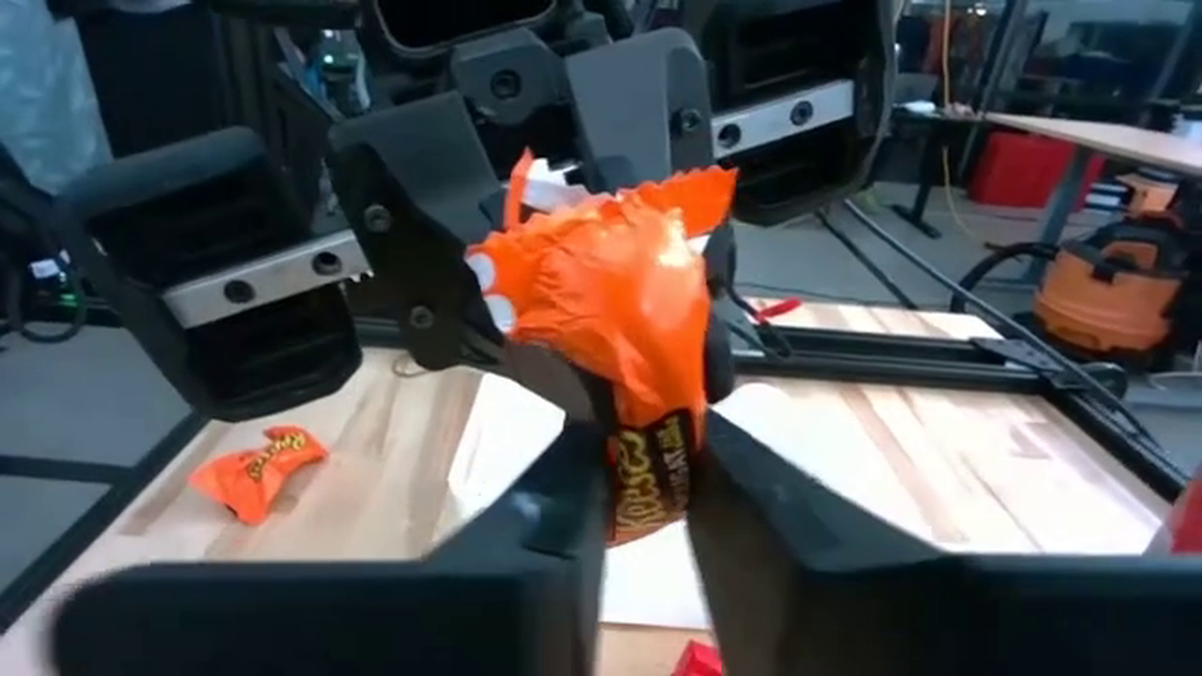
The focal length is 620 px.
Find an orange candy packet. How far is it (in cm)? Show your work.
Position in the image: (239, 479)
Endpoints: (223, 502), (297, 428)
Span in the image = sqrt((297 - 223)^2 + (502 - 428)^2) = 105 px
Physical span ≈ 6.2 cm
Distance = focal length * physical span / span in the image = 620 * 6.2 / 105 = 36.6 cm
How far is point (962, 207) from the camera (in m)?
4.213
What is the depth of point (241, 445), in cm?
42.6
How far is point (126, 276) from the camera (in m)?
0.128
